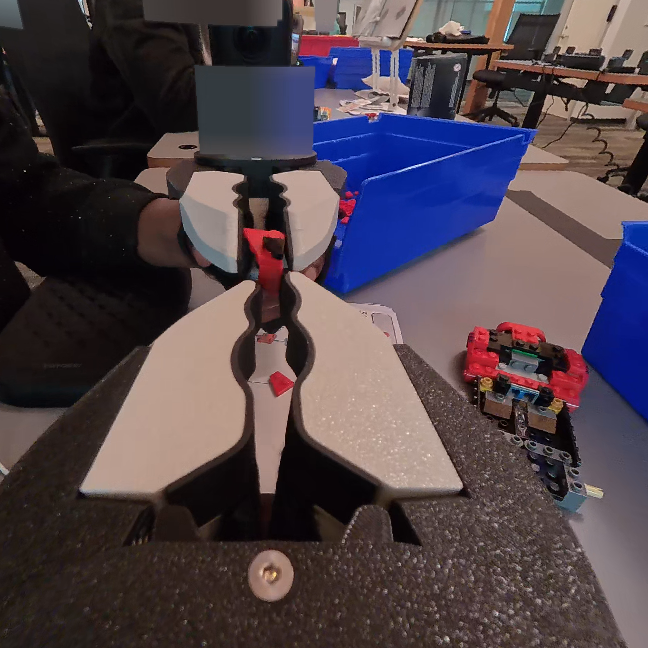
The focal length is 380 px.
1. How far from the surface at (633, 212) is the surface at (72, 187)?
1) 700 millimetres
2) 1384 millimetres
1) 700 millimetres
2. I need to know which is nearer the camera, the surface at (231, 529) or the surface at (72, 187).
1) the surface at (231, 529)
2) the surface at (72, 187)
1) the surface at (231, 529)
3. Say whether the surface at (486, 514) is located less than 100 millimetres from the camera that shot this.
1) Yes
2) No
1) Yes
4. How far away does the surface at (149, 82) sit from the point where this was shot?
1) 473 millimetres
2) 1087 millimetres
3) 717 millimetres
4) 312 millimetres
3) 717 millimetres
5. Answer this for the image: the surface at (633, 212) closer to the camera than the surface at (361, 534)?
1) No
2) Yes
1) No
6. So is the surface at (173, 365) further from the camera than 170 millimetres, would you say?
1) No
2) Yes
1) No
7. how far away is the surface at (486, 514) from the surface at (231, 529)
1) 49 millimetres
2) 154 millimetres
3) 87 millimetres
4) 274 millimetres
2) 154 millimetres
